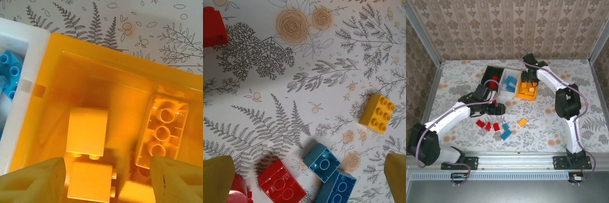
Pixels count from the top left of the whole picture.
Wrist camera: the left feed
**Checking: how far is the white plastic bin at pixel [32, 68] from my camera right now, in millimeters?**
It's roughly 96 mm from the lens.

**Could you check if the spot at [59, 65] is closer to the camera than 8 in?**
yes

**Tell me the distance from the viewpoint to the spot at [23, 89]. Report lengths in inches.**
Somewhere near 3.8 in.

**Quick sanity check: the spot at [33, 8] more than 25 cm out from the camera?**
no

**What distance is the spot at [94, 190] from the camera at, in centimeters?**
Somewhere near 14.7 cm.

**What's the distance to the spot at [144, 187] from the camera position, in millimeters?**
136 mm.

